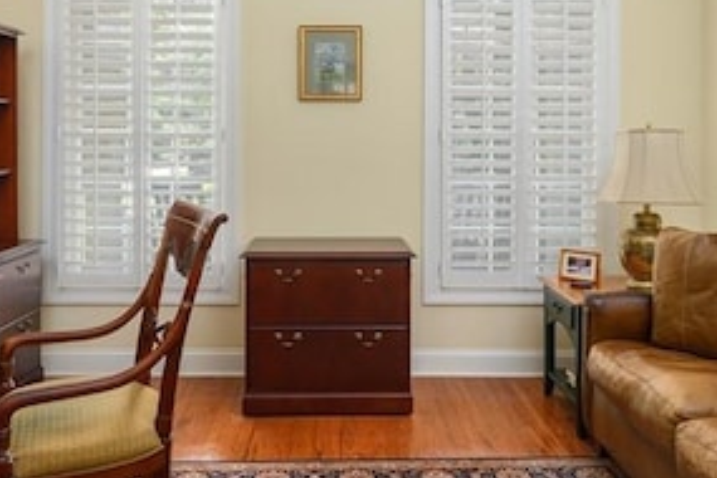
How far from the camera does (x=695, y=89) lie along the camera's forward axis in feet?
12.9

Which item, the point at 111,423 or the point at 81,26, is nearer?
the point at 111,423

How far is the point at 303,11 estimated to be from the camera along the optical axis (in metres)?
3.74

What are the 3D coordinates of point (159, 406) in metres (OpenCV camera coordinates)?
(-0.61, 0.50, 2.23)

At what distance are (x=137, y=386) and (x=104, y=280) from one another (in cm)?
149

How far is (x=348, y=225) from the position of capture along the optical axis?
3.94 meters

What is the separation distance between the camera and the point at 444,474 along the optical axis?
299 cm

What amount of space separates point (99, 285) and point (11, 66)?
4.14ft

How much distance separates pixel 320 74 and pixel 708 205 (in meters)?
2.25

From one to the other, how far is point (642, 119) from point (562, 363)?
1.41m

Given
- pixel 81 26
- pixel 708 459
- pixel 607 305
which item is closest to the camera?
pixel 708 459

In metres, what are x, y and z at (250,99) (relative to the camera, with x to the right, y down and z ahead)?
(-0.60, -0.78, 3.79)

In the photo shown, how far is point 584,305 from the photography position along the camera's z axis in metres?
3.07

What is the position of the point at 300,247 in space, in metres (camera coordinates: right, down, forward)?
(-0.30, 0.03, 3.54)

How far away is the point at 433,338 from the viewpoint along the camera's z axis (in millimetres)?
4075

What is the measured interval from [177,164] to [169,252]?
1.41m

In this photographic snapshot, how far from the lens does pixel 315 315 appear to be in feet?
11.4

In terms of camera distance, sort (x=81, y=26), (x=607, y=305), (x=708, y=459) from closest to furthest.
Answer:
(x=708, y=459) < (x=607, y=305) < (x=81, y=26)

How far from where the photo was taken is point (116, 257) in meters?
3.87

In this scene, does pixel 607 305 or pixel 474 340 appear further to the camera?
pixel 474 340

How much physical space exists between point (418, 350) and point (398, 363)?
0.57m

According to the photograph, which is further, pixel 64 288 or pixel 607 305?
pixel 64 288

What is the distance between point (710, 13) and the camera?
378cm
